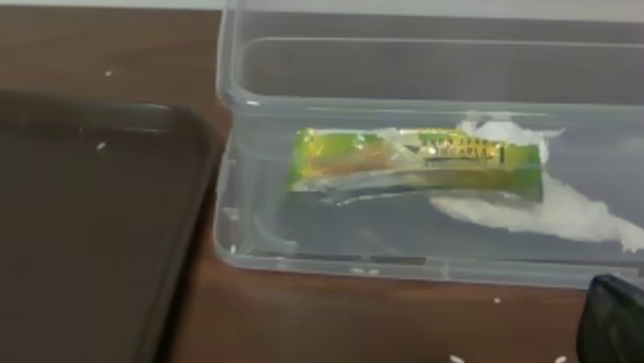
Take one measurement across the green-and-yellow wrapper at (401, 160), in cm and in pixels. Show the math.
Physical size: about 12.8 cm
Endpoints: (294, 157), (542, 166)
Size in the image = sqrt((542 - 294)^2 + (166 - 157)^2) = 248 px
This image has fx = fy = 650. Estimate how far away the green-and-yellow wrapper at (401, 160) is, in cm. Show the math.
Distance = focal length * physical size / size in the image = 650 * 12.8 / 248 = 33.5 cm
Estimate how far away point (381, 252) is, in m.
0.337
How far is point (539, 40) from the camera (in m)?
0.394
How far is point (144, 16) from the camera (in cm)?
60.7
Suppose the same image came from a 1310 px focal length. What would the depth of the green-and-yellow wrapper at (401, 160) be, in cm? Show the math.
Distance = focal length * physical size / size in the image = 1310 * 12.8 / 248 = 67.6 cm
